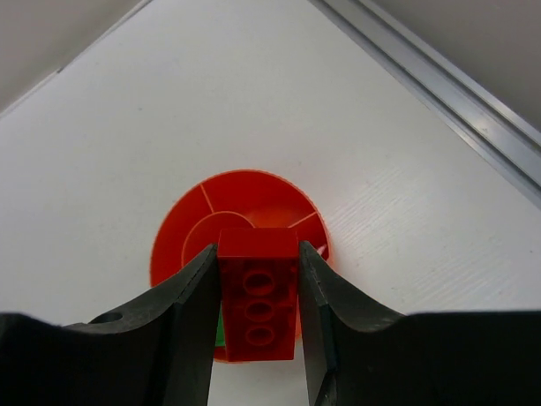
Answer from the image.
Give me the depth of the spot at pixel (248,154). Measure in millimetres. -> I'd estimate 402 mm.
Judging from the image, how far is the spot at pixel (36,292) from the spot at pixel (199,379) (millimetres)? -> Around 427 mm, point to point.
How do the spot at pixel (136,47) and the spot at pixel (48,381) compare, which is closer to the camera? -> The spot at pixel (48,381) is the nearer one.
